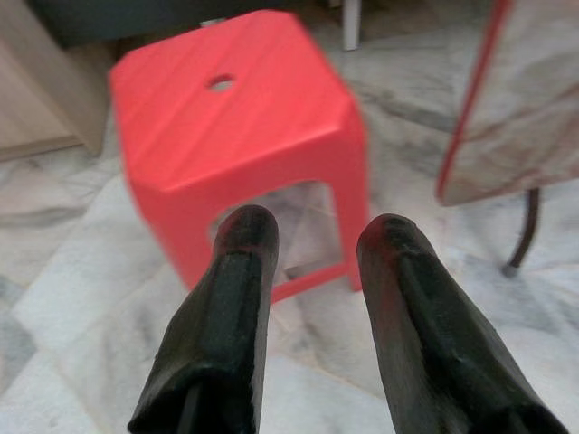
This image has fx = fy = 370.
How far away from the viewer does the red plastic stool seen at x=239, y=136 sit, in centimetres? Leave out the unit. 39.0
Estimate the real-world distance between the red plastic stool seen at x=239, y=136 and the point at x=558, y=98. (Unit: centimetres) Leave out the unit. 34.4
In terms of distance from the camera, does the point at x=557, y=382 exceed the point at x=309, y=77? Yes.
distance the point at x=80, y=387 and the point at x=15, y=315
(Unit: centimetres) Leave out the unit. 25.1
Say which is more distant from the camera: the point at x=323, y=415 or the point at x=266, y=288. point at x=323, y=415
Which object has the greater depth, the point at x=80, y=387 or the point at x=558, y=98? point at x=80, y=387
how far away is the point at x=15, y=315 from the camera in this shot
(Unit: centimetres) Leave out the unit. 80.2
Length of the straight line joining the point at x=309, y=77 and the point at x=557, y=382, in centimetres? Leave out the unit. 65.7
